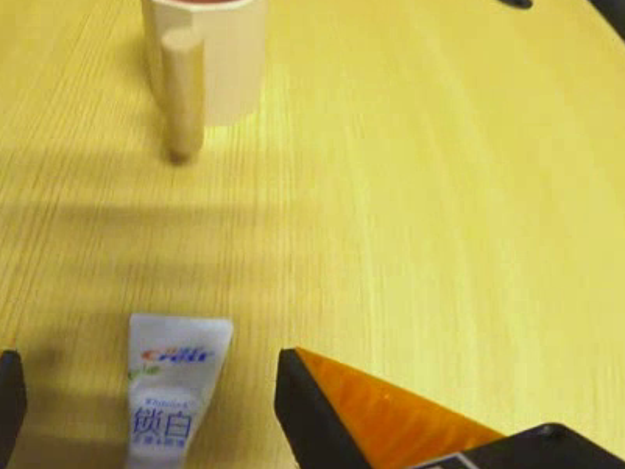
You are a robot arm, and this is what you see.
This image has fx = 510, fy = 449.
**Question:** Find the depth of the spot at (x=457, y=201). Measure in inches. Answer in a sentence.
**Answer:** The estimated depth of the spot at (x=457, y=201) from the camera is 11.3 inches.

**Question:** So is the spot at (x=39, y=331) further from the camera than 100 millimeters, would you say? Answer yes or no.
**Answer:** yes

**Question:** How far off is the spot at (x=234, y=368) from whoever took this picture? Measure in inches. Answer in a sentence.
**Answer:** The range from the camera to the spot at (x=234, y=368) is 8.5 inches.

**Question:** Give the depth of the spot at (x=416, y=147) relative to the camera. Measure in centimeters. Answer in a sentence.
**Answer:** The depth of the spot at (x=416, y=147) is 30.4 centimeters.

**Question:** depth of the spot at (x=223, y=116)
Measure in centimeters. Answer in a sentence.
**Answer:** The z-distance from the camera to the spot at (x=223, y=116) is 28.0 centimeters.

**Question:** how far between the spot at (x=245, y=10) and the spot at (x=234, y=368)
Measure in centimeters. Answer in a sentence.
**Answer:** From the spot at (x=245, y=10) to the spot at (x=234, y=368) it is 19.3 centimeters.

